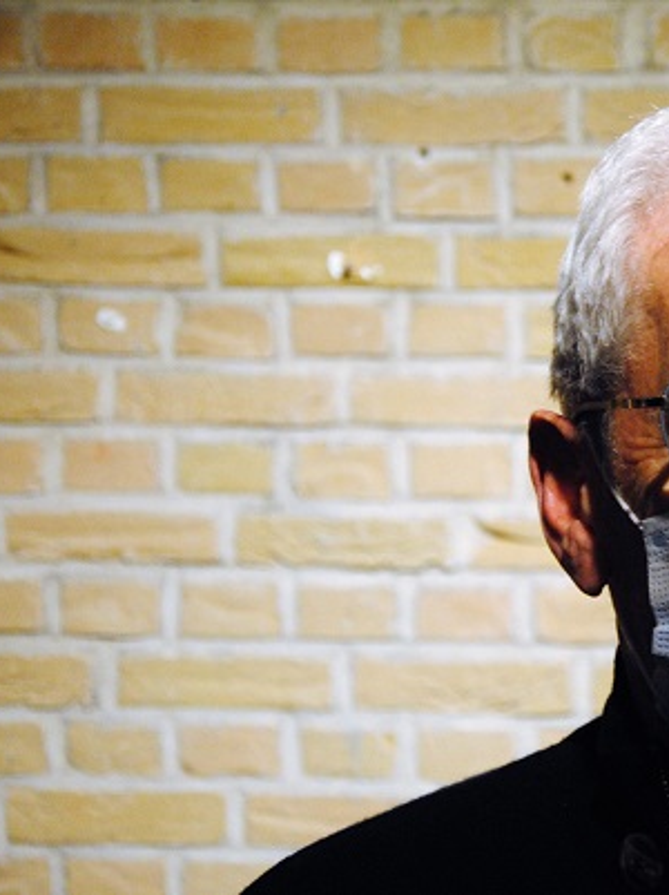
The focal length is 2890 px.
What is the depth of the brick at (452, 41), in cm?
282.2
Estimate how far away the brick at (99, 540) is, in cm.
291.2
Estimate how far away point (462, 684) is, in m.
2.836
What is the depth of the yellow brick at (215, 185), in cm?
287.9
